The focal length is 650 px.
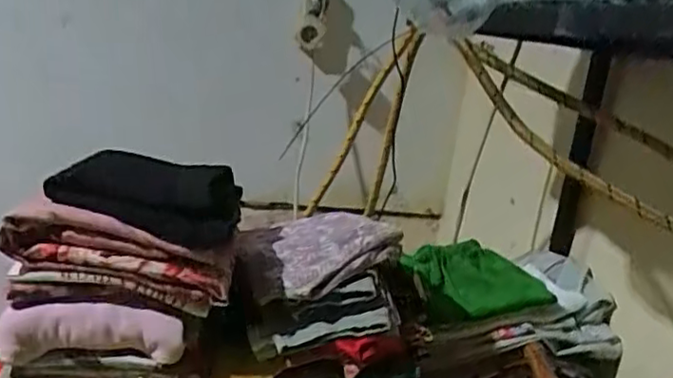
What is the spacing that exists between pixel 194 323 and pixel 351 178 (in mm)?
690

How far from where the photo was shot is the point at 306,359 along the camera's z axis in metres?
0.75

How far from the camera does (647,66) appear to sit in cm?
107.5

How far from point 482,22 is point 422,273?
45.4 cm

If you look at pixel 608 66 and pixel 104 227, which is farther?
pixel 608 66

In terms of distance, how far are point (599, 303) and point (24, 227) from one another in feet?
2.64

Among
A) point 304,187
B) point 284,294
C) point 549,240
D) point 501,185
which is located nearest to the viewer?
point 284,294

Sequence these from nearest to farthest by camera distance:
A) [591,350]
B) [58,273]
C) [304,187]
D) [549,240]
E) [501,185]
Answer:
[58,273] → [591,350] → [549,240] → [501,185] → [304,187]

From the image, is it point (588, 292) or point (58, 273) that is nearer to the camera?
point (58, 273)

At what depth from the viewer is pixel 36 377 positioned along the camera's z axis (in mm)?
705

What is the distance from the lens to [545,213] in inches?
47.34

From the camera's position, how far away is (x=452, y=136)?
155.3 cm

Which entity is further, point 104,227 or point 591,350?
point 591,350

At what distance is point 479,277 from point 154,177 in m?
0.52

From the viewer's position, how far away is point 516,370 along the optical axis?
96.7 cm

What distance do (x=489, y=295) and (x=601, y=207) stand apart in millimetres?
274

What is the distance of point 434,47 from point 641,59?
379 mm

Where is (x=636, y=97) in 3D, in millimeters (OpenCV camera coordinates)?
(514, -157, 1106)

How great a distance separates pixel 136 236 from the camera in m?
0.71

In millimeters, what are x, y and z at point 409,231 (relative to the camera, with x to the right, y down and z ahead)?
(192, 111, 1701)

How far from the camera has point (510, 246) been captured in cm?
135.6

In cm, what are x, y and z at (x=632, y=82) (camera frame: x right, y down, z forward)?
(49.9, -18.0, 108.7)

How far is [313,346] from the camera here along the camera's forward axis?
0.75m
